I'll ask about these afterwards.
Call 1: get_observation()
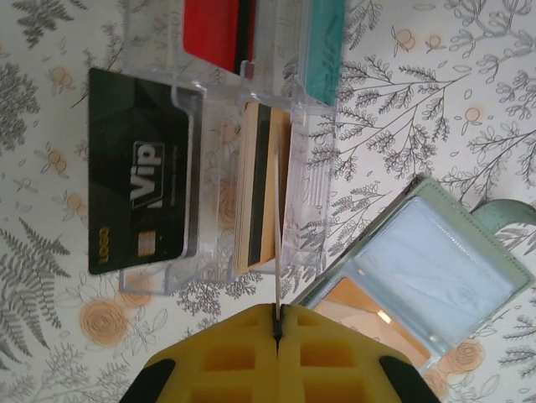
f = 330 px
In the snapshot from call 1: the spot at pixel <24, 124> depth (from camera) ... 0.248 m
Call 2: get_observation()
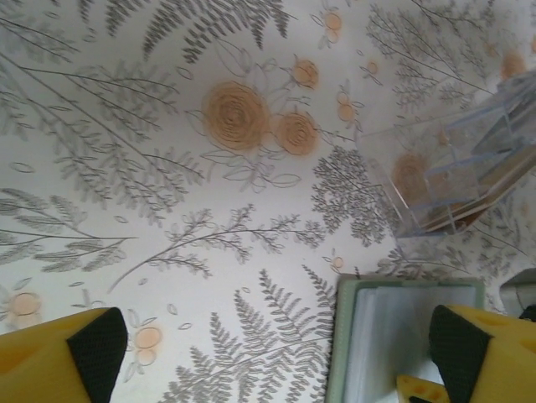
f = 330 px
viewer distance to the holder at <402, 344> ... 0.237 m
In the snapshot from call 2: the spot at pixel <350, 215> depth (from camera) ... 0.227 m
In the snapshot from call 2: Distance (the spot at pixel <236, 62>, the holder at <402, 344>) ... 0.224 m
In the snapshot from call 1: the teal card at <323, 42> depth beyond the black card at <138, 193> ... 0.041 m
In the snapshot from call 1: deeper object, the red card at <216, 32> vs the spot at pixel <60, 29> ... The spot at pixel <60, 29>
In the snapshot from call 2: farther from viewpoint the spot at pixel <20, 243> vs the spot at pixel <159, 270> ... The spot at pixel <159, 270>
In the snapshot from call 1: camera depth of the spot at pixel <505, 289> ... 0.223 m
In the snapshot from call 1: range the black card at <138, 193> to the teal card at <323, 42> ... 0.133 m
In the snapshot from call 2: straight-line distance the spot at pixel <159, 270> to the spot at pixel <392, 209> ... 0.170 m
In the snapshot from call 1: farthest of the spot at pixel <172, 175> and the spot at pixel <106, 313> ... The spot at pixel <106, 313>
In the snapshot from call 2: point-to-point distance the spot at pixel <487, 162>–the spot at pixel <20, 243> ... 0.234 m
